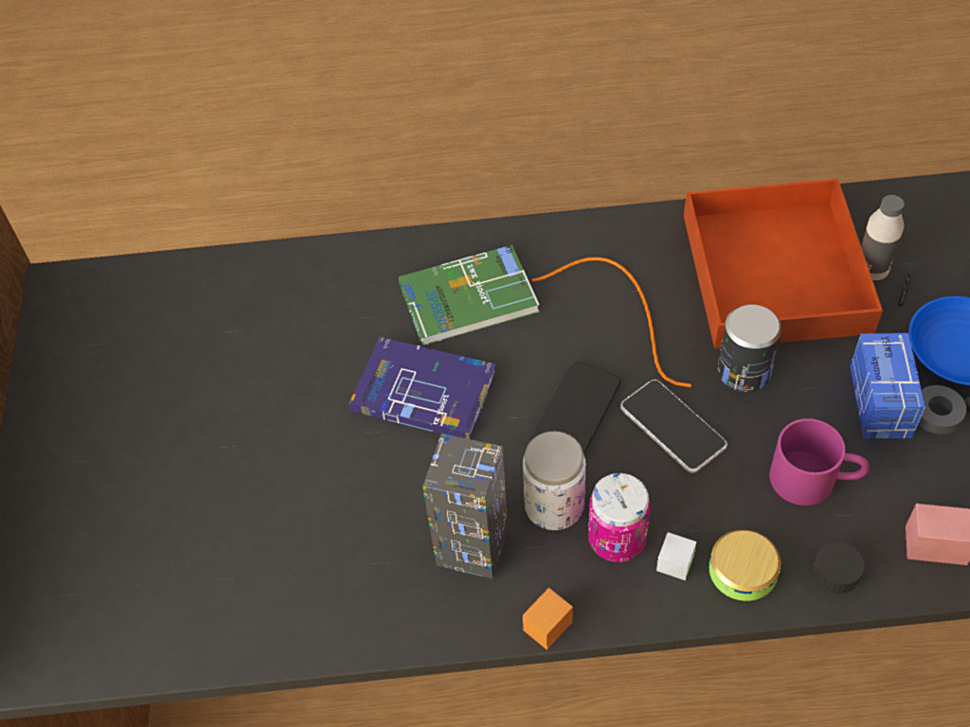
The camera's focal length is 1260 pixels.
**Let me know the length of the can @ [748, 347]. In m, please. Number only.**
0.12

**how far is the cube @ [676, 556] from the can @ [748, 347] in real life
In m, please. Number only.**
0.30

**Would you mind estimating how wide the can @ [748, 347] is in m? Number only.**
0.07

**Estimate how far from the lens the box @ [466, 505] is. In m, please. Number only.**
1.45

